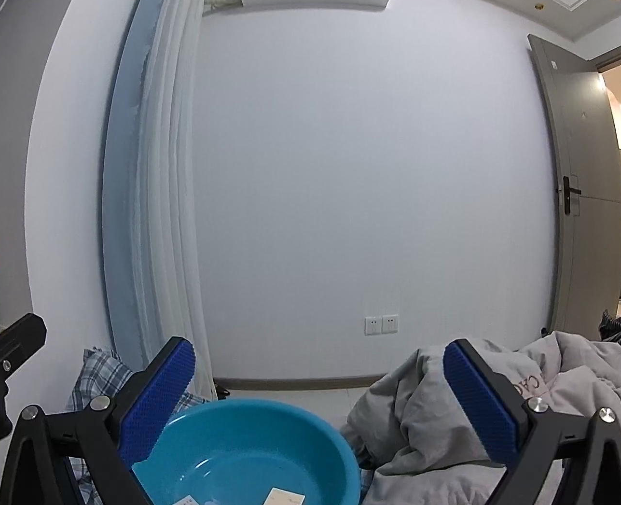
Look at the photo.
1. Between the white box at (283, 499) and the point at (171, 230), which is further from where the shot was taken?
The point at (171, 230).
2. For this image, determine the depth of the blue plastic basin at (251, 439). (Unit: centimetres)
45.6 cm.
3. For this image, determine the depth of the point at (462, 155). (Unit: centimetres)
132.4 cm.
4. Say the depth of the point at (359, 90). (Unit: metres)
1.289 m.
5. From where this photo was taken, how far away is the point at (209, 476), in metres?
0.382 m.
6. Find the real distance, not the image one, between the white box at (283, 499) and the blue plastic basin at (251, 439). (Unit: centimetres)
16.3 cm.
